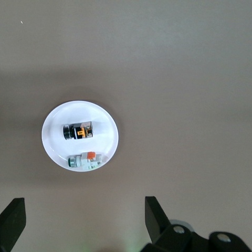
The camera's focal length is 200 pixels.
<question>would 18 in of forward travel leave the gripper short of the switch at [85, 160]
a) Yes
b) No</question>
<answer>b)</answer>
